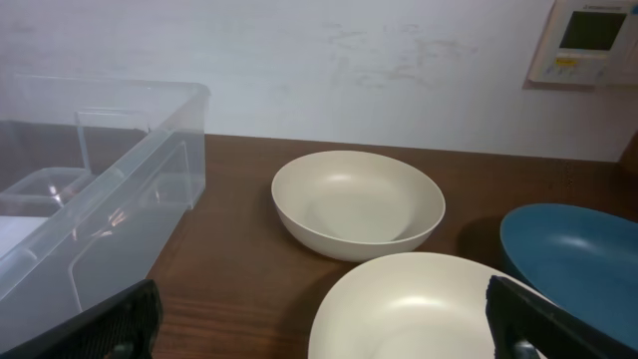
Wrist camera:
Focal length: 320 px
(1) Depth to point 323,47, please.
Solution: approx. 54.5 cm
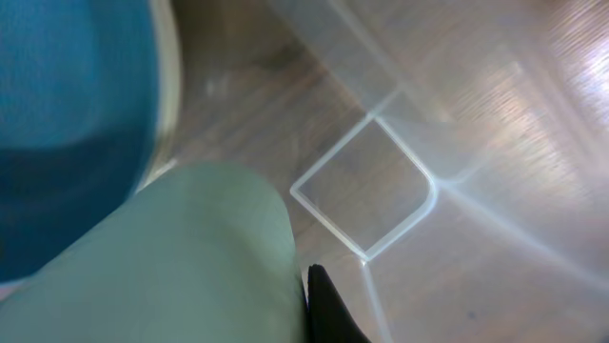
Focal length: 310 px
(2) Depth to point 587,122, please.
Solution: approx. 19.6 cm
